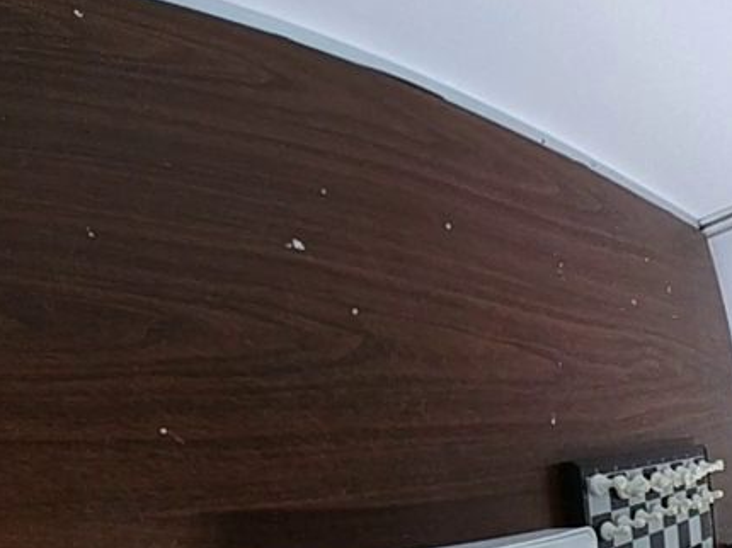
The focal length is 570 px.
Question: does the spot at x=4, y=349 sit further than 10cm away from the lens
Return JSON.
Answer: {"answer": true}

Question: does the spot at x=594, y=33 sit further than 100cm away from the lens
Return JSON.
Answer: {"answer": false}

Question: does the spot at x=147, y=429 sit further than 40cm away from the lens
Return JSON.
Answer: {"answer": false}

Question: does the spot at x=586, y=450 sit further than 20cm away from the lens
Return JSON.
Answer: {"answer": true}

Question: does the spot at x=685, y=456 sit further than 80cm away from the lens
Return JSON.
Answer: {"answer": false}

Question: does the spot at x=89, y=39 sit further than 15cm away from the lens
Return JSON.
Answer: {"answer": true}

